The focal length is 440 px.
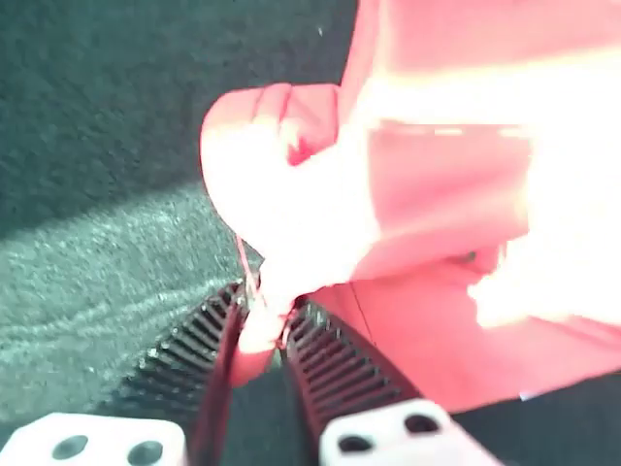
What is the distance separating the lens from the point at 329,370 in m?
0.096

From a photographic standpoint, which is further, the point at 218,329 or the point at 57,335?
the point at 57,335

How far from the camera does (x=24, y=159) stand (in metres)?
0.134

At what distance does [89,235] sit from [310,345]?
0.085 metres

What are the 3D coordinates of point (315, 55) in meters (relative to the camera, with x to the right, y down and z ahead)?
(0.004, -0.049, 0.127)

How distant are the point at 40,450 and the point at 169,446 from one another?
2.0 centimetres

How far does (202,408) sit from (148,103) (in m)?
0.088

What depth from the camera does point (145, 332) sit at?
0.527 ft

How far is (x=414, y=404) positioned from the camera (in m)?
0.082

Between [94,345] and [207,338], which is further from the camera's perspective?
[94,345]

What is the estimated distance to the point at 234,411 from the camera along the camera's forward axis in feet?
0.592

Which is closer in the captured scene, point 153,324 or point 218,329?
point 218,329

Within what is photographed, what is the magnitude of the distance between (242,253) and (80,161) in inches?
2.26

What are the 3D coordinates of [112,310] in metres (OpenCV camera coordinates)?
(-0.066, 0.030, 0.156)

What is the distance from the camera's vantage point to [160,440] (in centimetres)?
7.2

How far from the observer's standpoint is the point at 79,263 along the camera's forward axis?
148 millimetres

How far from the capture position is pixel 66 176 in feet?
0.448

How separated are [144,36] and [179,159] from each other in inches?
1.39

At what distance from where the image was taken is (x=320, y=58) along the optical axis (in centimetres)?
12.8

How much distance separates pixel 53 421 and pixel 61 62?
0.319 feet

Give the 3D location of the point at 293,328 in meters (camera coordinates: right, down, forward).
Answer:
(-0.002, 0.027, 0.115)
